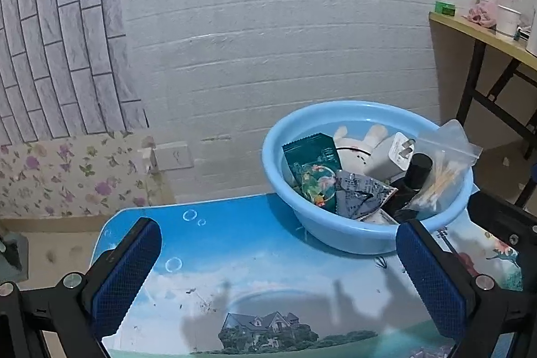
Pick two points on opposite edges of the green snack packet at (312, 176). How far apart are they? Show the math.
Real size ≈ 4.7 cm
Endpoints: (296, 182), (340, 168)
Size in the image = sqrt((340 - 296)^2 + (182 - 168)^2) = 46 px
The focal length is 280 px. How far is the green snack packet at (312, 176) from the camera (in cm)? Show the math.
Distance = focal length * real size / size in the image = 280 * 4.7 / 46 = 28.6 cm
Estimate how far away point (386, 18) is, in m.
0.719
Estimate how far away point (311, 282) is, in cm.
27.1
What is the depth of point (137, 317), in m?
0.227
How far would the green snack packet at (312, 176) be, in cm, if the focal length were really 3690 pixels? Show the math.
Distance = focal length * real size / size in the image = 3690 * 4.7 / 46 = 377.0 cm
